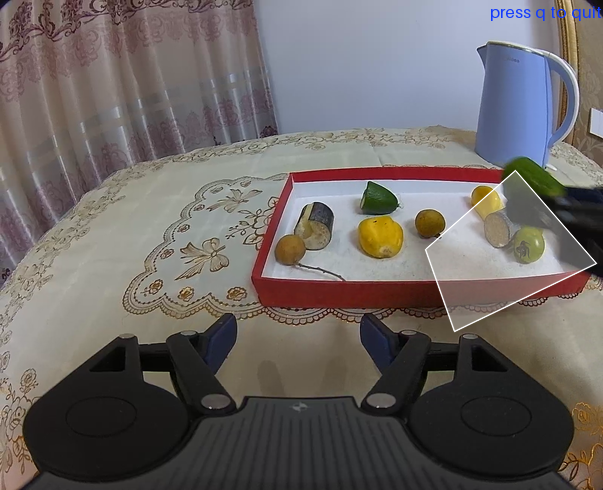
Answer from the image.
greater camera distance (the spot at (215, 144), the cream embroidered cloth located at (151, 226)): The spot at (215, 144).
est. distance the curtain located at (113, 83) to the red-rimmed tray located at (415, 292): 38 in.
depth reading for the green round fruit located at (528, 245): 8 in.
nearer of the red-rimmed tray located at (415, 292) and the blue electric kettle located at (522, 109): The red-rimmed tray.
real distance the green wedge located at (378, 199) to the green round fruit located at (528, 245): 6 in.
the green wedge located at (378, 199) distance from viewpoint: 11 in.
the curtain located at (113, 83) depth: 25 in.
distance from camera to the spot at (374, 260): 10 in.
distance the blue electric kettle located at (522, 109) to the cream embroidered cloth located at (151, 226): 24 in.
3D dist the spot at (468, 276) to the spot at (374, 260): 3 in.
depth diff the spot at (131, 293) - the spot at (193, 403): 8 in.
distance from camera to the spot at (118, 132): 28 in.
